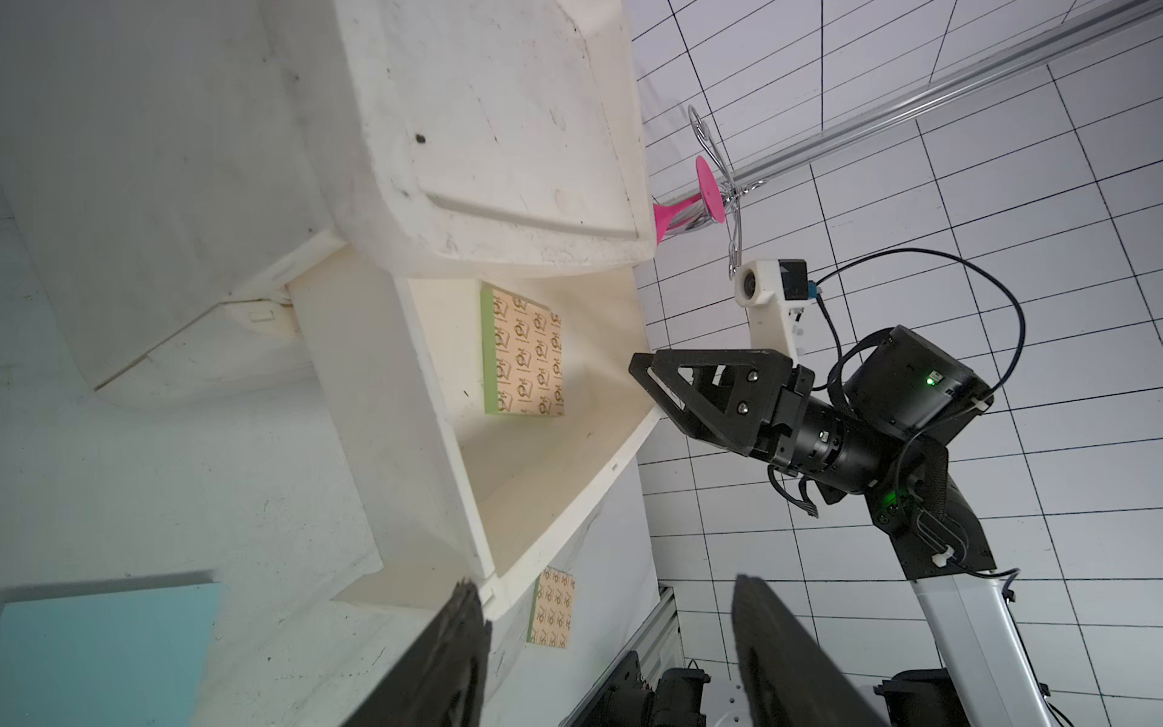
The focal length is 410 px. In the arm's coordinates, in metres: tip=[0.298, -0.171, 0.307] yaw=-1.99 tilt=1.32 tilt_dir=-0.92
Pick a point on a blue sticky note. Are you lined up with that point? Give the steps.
Blue sticky note: pixel (119, 652)
Where the gripper would land if it went straight down: (121, 615)
Gap right in the image ≈ 0.006 m
Gap up in the image ≈ -0.015 m
Image right, in the arm's axes = (cos(yaw), sin(yaw)) = (cos(-1.99), sin(-1.99)) = (-0.407, -0.913)
Image up, in the arm's axes = (-sin(yaw), cos(yaw)) = (0.913, -0.407)
Move = gap right × image right + gap up × image up = 0.006 × (-0.407, -0.913) + (-0.015) × (0.913, -0.407) = (-0.016, 0.001) m
Goal = tip + move = (0.298, -0.171) + (-0.016, 0.001) = (0.282, -0.170) m
Length of the move = √((-0.016)² + 0.001²) = 0.016 m
Lined up (within 0.02 m)? 0.016 < 0.02, so yes
